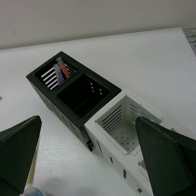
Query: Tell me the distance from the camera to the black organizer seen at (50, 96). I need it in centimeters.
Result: 31.0 cm.
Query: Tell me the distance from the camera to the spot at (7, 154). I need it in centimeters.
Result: 8.8 cm.
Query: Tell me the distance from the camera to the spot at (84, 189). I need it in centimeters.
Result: 32.5 cm.
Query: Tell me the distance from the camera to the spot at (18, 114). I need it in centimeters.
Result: 45.0 cm.
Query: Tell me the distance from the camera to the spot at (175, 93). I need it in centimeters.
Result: 43.0 cm.
